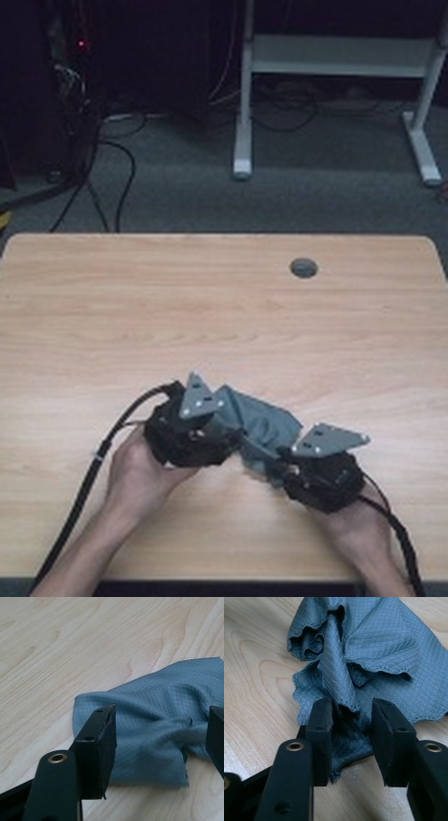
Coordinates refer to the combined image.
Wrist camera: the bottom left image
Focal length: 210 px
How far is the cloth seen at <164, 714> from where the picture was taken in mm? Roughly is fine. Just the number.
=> 157
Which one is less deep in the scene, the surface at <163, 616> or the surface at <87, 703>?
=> surface at <87, 703>
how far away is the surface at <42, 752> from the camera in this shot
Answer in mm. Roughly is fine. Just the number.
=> 172
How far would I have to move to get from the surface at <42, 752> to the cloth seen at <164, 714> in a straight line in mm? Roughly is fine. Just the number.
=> 100
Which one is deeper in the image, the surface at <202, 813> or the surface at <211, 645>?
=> surface at <211, 645>
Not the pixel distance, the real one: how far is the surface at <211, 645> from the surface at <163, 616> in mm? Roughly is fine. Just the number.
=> 69
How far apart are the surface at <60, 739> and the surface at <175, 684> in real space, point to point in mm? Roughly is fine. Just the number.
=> 103
